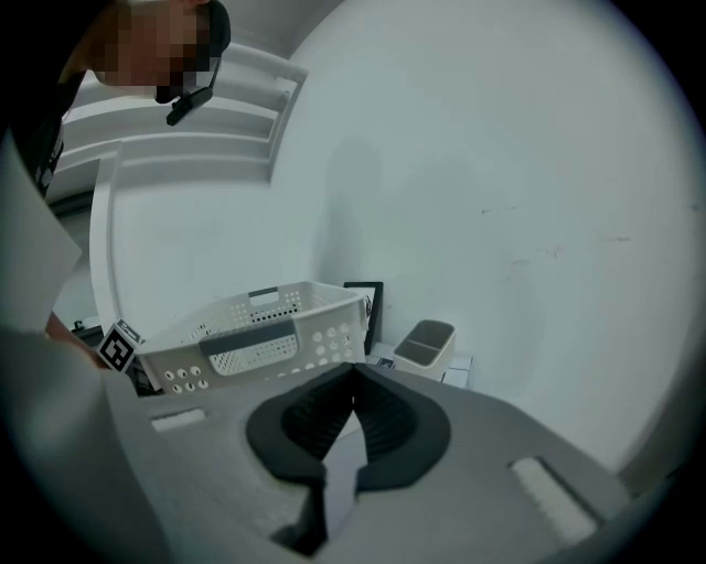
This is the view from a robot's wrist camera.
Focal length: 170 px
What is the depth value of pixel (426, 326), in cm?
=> around 36.5 centimetres
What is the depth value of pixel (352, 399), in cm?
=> around 9.8 centimetres
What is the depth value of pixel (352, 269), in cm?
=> around 54.7 centimetres
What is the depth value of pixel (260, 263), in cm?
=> around 91.6 centimetres
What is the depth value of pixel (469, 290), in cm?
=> around 31.6 centimetres
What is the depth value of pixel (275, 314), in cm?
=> around 43.0 centimetres
